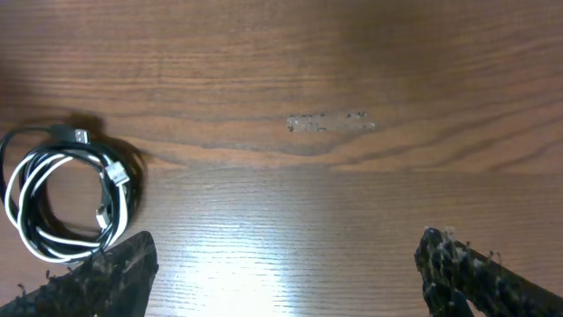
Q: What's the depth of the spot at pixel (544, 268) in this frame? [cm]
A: 26.6cm.
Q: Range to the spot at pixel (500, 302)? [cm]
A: 6.7cm.
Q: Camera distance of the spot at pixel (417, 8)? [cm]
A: 26.6cm.
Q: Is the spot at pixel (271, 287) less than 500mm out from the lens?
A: Yes.
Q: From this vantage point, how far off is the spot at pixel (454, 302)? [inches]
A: 3.3in.
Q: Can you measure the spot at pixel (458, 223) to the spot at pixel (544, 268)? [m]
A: 0.086m.
